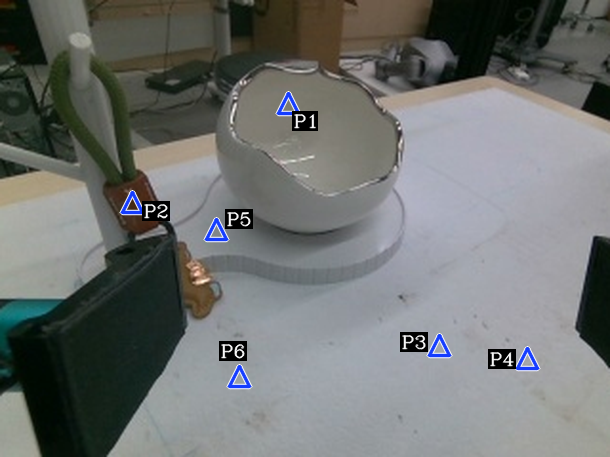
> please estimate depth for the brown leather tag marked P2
Around 0.238 metres.
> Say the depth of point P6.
Around 0.238 metres.
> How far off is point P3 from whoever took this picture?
Around 0.260 metres.
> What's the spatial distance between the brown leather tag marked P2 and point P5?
Around 0.086 metres.
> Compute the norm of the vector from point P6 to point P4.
Around 0.180 metres.
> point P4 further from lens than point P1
No.
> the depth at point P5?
Around 0.318 metres.
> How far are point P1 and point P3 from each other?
Around 0.209 metres.
